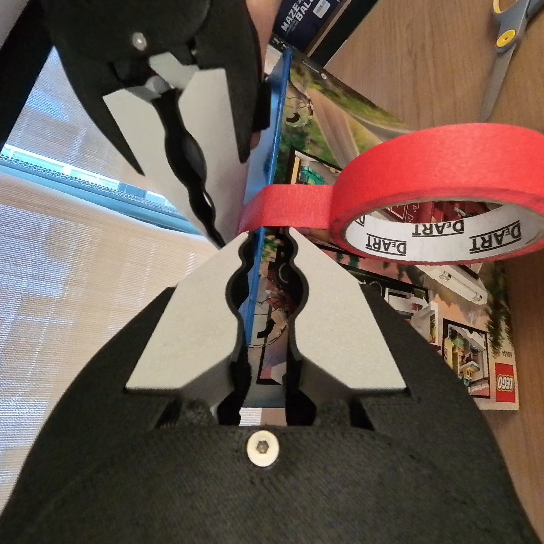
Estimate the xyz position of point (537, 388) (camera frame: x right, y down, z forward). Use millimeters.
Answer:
(221, 96, 235)

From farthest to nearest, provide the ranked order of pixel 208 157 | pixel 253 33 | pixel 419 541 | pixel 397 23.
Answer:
pixel 397 23
pixel 208 157
pixel 253 33
pixel 419 541

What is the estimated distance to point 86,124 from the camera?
1.687ft

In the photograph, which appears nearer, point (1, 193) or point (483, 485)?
point (483, 485)

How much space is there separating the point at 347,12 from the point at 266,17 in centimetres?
80.6

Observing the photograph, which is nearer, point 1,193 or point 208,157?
point 208,157

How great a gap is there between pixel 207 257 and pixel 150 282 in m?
0.127

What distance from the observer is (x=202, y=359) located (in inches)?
2.82

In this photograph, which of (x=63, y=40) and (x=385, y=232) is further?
(x=385, y=232)

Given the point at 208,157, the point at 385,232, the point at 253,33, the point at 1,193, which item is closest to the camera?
the point at 253,33

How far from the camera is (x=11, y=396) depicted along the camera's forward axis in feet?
1.336

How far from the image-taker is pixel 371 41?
53.2cm

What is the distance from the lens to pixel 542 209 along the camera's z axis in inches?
3.64

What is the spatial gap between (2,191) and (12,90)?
0.183 meters

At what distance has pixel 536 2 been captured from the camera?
27.7cm

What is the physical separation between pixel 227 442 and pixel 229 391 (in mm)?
27

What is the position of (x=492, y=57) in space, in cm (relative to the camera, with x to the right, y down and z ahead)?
(26.5, -25.9, 31.6)

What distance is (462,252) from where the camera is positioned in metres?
0.154

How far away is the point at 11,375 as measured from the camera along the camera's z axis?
410 millimetres

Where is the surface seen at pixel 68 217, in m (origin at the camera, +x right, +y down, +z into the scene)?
(-0.360, -0.098, 0.475)

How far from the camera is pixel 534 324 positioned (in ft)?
0.799

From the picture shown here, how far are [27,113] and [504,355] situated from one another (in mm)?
758

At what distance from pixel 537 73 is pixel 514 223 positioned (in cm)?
28.3
